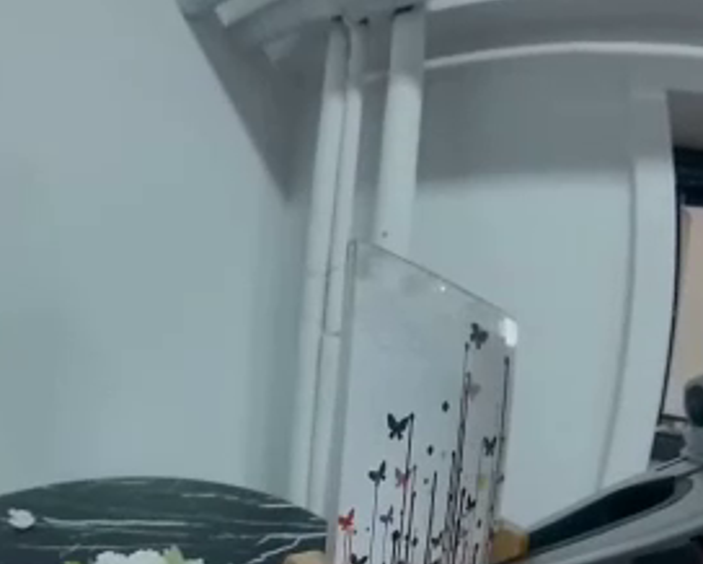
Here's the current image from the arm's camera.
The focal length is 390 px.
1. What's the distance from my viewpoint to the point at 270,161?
127.5 cm
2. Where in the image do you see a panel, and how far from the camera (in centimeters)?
425,456, 11.0 cm
